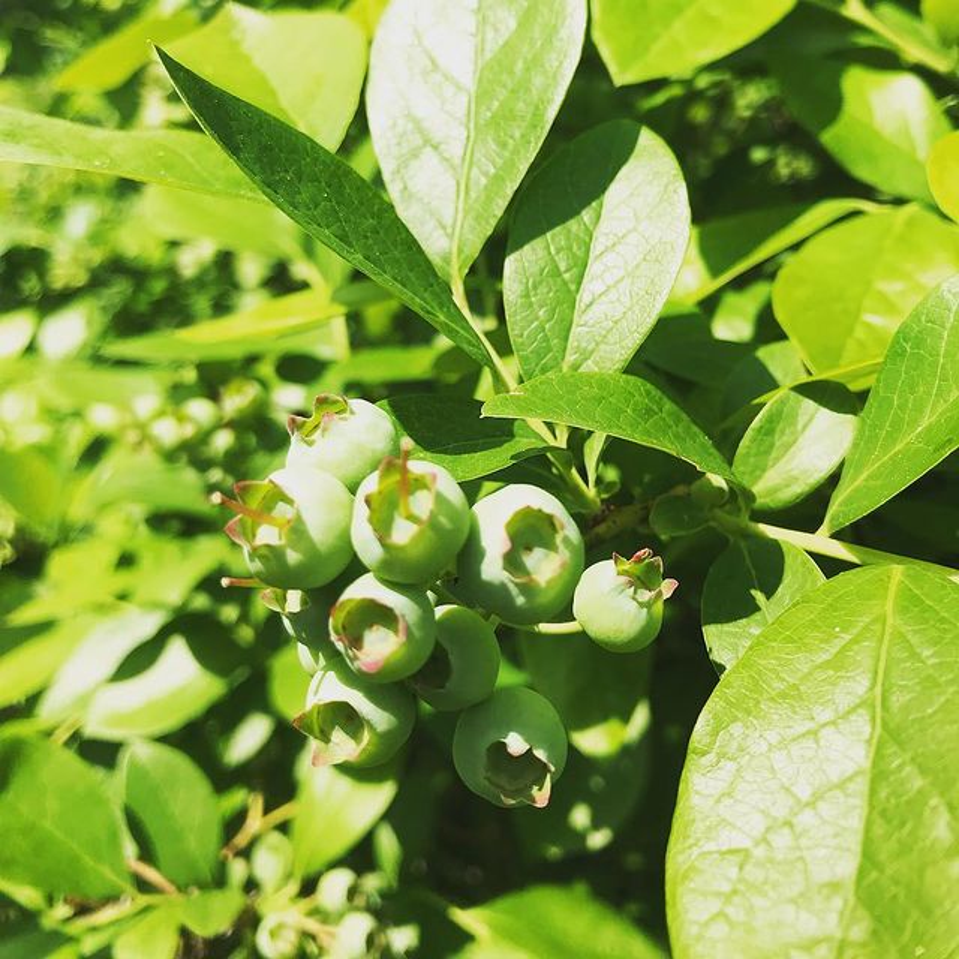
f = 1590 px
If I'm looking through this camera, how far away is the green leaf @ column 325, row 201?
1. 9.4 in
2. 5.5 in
2.
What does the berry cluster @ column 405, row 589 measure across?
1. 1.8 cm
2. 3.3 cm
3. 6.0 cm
2.
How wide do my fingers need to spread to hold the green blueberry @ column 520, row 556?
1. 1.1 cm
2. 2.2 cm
1.
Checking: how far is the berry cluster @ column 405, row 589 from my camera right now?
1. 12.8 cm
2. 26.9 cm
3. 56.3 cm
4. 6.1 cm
1.
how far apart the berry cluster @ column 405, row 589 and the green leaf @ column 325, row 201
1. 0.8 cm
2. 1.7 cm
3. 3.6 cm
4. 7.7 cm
3.
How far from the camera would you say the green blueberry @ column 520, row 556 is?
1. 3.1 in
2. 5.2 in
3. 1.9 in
2.
